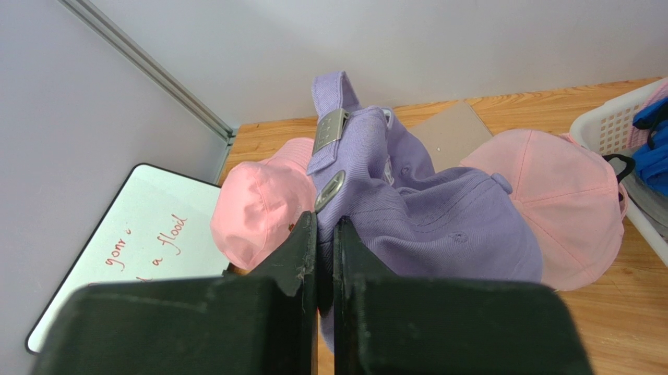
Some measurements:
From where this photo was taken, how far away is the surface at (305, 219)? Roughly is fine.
Close to 14 centimetres.

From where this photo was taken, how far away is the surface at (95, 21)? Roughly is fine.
Close to 69 centimetres.

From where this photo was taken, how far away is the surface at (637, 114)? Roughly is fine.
Close to 45 centimetres.

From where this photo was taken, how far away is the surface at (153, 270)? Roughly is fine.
Close to 70 centimetres.

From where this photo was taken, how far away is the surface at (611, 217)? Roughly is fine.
Close to 32 centimetres.

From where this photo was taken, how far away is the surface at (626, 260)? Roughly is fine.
Close to 46 centimetres.

